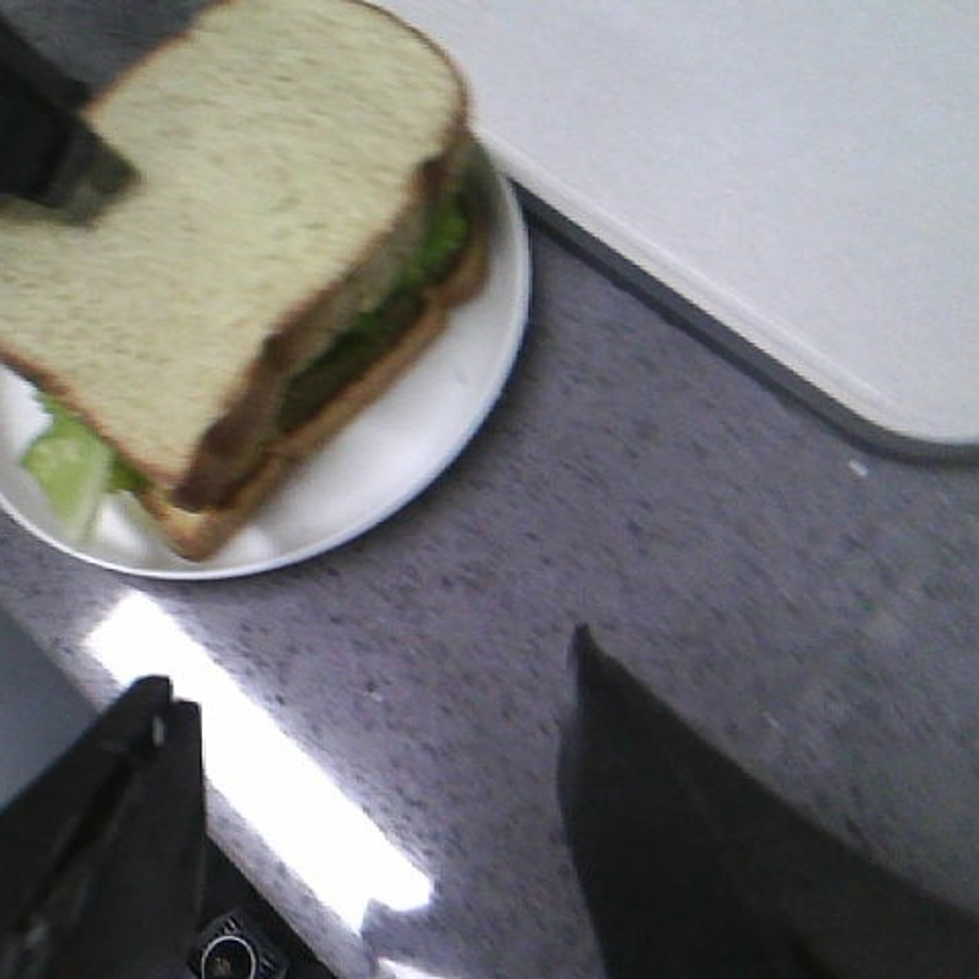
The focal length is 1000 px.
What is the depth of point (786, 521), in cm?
28.1
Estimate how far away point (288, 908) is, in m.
0.27
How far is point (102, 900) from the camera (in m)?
0.08
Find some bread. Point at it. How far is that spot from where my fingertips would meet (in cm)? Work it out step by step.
Where the fingertips would meet: pixel (382, 741), depth ≈ 11.7 cm
Bread: pixel (292, 133), depth ≈ 27.5 cm
Ahead = object depth - fingertip depth = 27.5 - 11.7 = 15.8 cm
Right of the fingertips ≈ -2.0 cm
Down from the fingertips ≈ -12.3 cm
Distance = sqrt(ahead^2 + right^2 + down^2) = sqrt(15.8^2 + (-2.0)^2 + (-12.3)^2) = 20.1 cm
